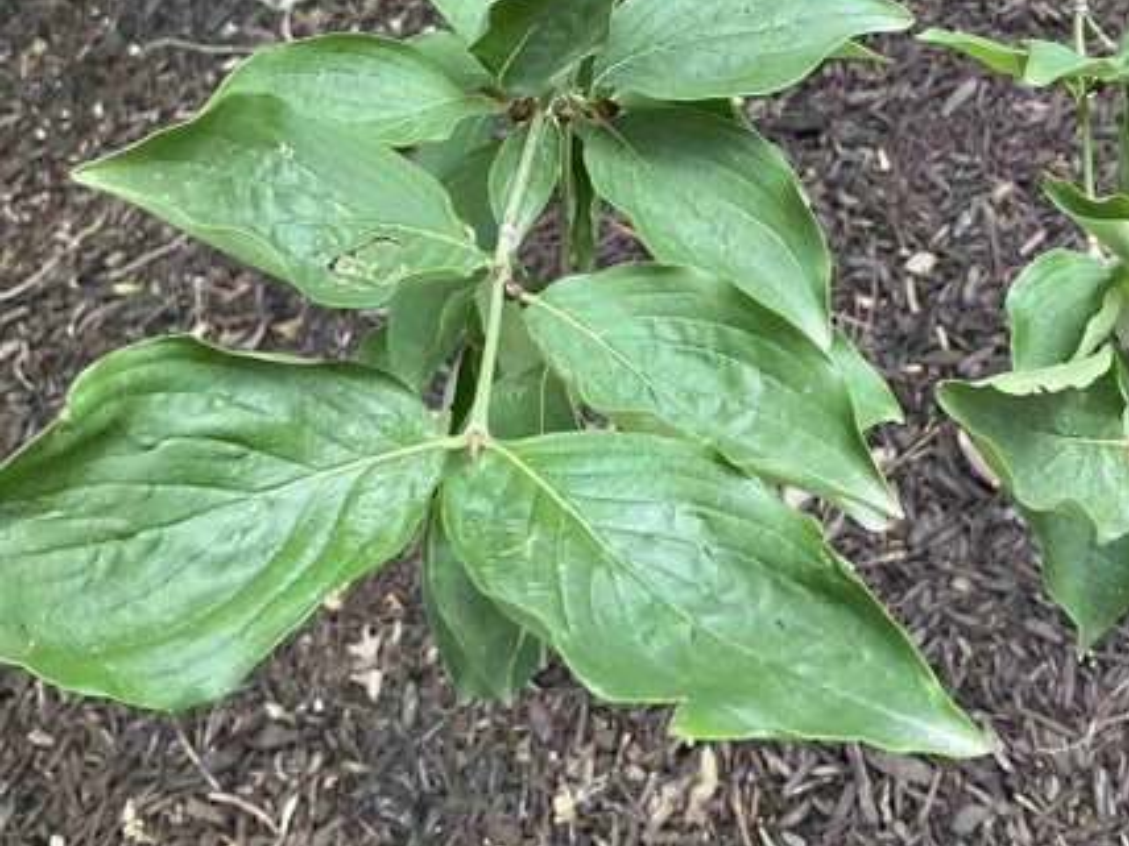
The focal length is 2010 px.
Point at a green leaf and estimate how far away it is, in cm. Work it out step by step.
Position in the image: (692, 591)
Edges: (455, 475), (982, 744)
Size in the image = √((982 - 455)² + (744 - 475)²) = 592 px
Real size ≈ 9.5 cm
Distance from the camera = focal length × real size / size in the image = 2010 × 9.5 / 592 = 32.3 cm
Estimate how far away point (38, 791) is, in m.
0.757
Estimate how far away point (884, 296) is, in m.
0.753
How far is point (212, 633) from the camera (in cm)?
32.2
